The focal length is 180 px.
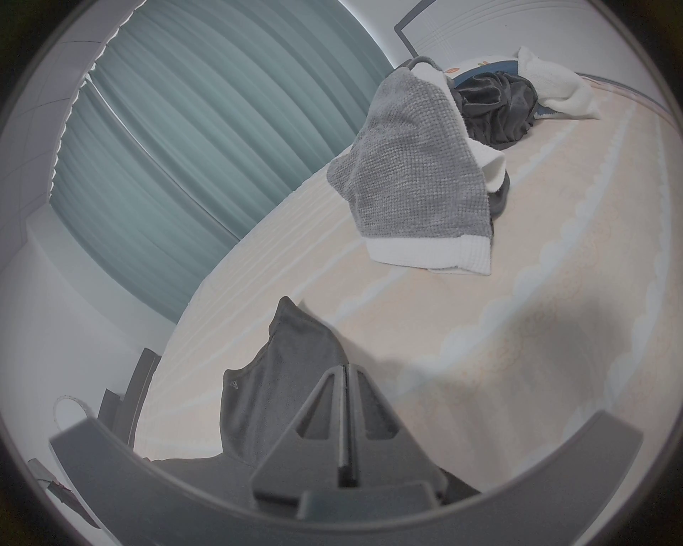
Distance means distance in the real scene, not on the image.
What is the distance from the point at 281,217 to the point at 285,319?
1.818 feet

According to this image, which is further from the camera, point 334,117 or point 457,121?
point 334,117

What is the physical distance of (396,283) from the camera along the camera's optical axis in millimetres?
144

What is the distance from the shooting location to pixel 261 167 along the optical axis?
1.132 meters

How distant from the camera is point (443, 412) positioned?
7.2cm

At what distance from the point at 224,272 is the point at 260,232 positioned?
0.247m

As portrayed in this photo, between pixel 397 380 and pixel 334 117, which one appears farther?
pixel 334 117

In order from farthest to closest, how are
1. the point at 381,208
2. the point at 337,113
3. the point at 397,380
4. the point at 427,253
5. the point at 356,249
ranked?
the point at 337,113
the point at 356,249
the point at 381,208
the point at 427,253
the point at 397,380

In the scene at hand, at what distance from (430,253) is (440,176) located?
0.180 ft

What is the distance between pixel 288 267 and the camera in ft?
0.971

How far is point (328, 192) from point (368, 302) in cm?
37.8

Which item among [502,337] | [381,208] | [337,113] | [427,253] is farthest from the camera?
[337,113]

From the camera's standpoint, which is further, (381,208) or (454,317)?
(381,208)

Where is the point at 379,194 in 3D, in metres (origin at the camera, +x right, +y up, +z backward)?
(0.034, 0.069, -0.154)

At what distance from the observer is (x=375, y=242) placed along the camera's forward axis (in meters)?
0.171

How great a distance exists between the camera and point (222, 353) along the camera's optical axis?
0.258 metres

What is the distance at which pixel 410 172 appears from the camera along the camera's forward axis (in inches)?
4.79

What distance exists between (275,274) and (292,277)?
0.225 feet

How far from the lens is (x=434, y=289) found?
12.1cm

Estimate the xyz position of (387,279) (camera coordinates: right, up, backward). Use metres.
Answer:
(0.039, -0.005, -0.153)

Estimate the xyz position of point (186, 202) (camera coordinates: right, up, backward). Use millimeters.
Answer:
(-1233, 562, -1147)

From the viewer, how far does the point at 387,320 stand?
128 mm

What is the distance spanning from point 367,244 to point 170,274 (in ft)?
7.178
